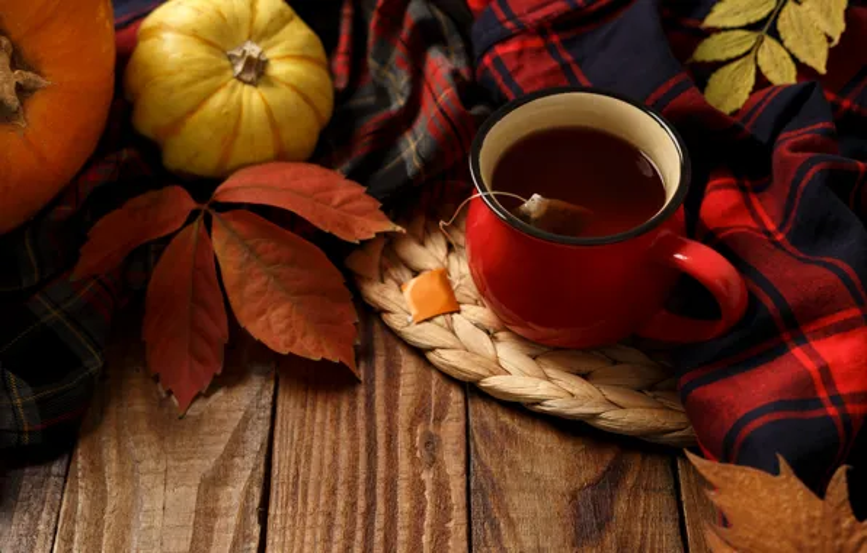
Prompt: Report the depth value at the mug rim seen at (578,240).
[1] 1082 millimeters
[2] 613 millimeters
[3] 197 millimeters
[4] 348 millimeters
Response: [2] 613 millimeters

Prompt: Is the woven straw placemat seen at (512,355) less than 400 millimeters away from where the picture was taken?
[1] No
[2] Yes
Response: [1] No

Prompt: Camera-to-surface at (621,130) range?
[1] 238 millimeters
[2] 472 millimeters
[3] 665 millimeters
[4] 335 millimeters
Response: [3] 665 millimeters

